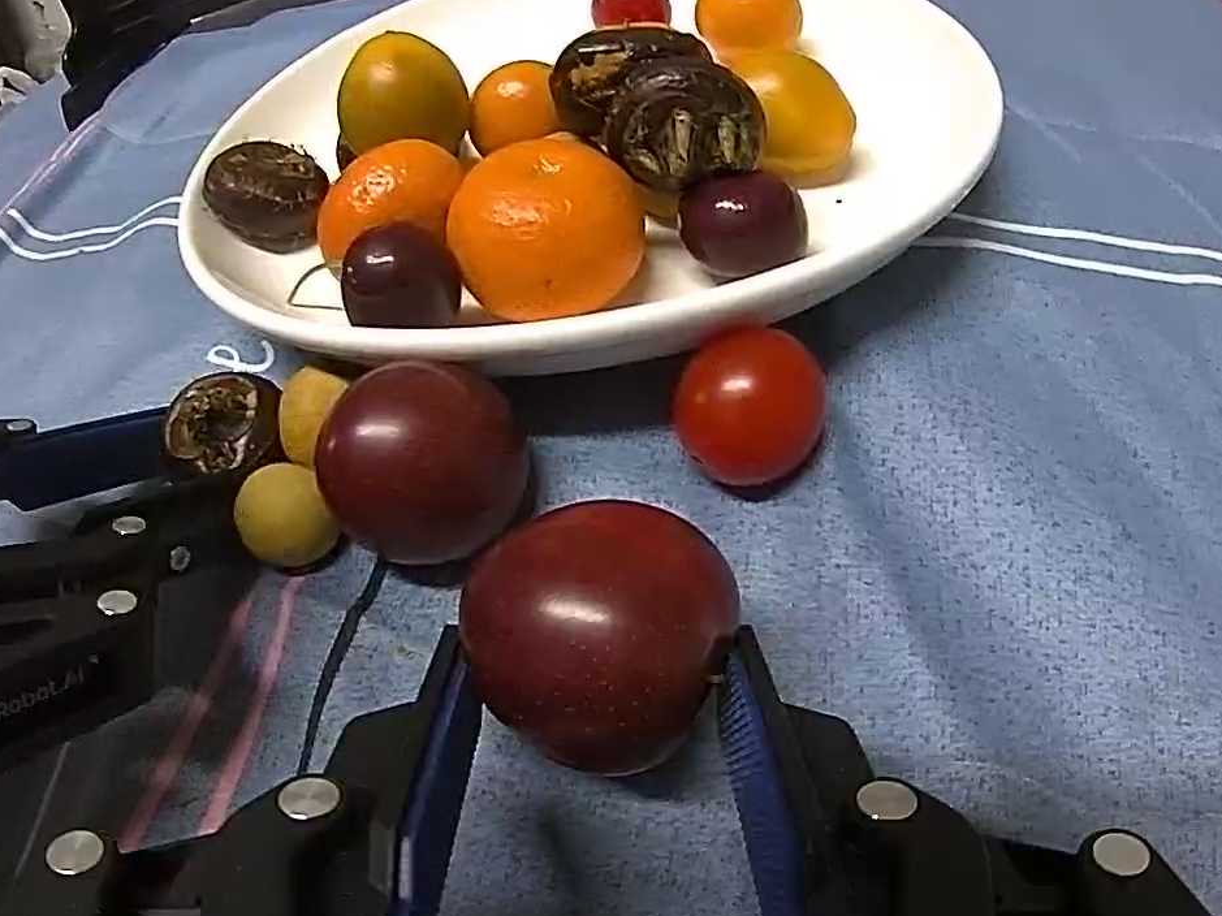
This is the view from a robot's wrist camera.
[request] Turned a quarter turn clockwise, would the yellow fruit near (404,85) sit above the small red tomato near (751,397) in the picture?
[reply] Yes
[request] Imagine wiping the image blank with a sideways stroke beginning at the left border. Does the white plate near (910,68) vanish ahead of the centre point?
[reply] No
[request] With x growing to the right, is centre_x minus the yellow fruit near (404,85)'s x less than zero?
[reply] No
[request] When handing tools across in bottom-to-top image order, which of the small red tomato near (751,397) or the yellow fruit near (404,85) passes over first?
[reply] The small red tomato
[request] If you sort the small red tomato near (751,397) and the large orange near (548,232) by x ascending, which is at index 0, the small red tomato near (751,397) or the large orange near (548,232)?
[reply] The large orange
